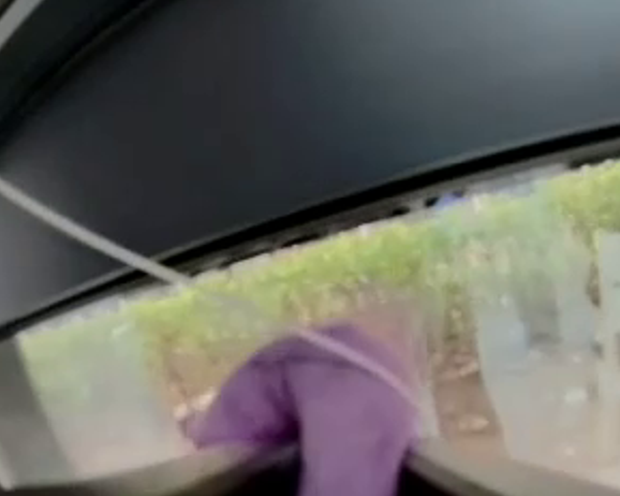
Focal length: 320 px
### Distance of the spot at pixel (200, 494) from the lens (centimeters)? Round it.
6 cm.

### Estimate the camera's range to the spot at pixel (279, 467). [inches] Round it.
3 in.

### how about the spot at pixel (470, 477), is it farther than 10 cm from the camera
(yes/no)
No.

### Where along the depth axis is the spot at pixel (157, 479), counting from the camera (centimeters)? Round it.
6 cm.

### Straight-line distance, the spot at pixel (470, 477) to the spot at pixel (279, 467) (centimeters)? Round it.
5 cm.

